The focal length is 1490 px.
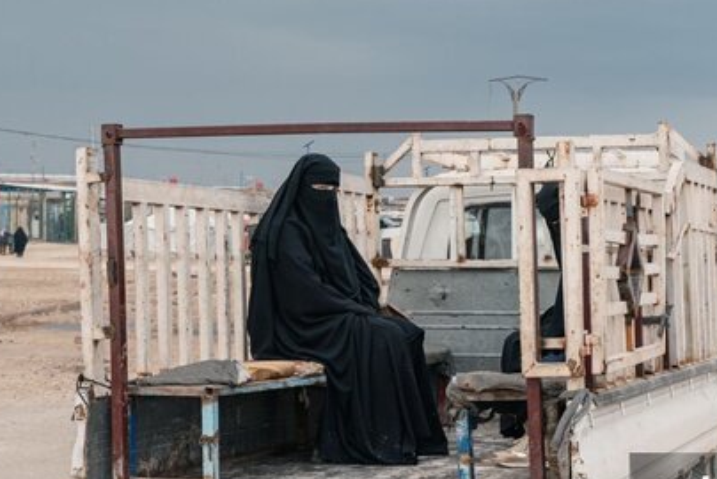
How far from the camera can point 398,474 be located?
6185 mm

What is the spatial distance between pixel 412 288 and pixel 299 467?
70.5 inches

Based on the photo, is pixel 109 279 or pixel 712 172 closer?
pixel 109 279

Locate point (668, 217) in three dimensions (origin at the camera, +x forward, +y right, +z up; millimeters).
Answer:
(6375, 1337, 97)

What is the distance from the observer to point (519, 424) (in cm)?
699

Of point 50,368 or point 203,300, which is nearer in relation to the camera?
point 203,300

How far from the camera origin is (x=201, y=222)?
6480mm

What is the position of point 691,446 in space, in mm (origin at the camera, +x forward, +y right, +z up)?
(6373, 1448, -899)

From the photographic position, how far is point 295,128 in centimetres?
515

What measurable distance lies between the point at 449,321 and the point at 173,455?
2218mm

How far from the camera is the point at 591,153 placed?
26.4ft

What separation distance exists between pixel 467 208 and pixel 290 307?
77.9 inches

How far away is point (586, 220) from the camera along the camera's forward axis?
203 inches

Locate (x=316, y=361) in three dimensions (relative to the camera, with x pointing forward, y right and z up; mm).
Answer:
(6525, -181, -533)

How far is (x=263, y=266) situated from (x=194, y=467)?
3.16 ft

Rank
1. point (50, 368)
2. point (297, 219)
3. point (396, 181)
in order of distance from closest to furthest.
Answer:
point (297, 219), point (396, 181), point (50, 368)

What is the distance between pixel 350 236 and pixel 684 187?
1.76m

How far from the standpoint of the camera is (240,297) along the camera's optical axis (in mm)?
6771

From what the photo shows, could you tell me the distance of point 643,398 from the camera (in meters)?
5.57

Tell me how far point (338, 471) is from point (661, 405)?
4.68 ft

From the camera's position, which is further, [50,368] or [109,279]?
[50,368]

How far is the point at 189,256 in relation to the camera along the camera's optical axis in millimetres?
6267

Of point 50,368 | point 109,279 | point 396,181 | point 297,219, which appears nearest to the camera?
point 109,279
